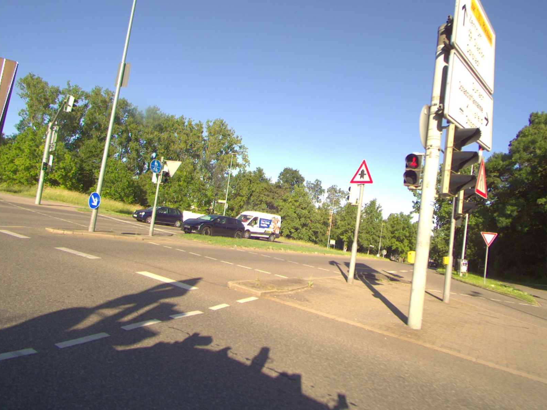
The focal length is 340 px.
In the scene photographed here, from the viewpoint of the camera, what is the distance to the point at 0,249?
766cm

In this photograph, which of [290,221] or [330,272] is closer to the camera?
[330,272]

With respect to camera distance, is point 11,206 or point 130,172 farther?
point 130,172

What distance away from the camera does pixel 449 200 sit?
5366mm

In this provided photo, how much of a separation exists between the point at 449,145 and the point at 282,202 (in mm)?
74565

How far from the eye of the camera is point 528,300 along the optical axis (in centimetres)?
1384

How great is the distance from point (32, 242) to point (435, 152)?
967 cm

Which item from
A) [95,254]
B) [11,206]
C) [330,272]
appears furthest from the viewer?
[11,206]

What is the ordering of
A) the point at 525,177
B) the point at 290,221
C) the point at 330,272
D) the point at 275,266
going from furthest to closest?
the point at 290,221 > the point at 525,177 > the point at 330,272 > the point at 275,266

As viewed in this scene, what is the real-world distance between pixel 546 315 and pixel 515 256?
2739 cm

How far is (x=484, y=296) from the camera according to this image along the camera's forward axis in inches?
509

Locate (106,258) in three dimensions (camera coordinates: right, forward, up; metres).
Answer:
(-3.88, 8.07, -1.20)

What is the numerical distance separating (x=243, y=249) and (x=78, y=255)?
9267mm

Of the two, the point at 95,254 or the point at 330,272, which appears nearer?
the point at 95,254

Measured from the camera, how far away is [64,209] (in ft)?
81.3

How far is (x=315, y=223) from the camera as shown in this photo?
248ft

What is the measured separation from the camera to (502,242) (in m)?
37.3

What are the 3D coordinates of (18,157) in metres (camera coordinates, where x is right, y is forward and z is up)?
(-45.55, 63.46, 8.11)

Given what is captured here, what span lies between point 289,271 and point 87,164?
76437 mm

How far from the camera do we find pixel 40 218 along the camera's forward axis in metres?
16.4

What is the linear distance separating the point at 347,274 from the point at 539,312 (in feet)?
21.3

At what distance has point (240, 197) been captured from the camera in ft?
238

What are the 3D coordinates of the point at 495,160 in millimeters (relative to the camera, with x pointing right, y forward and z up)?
(16262, 23873, 3152)
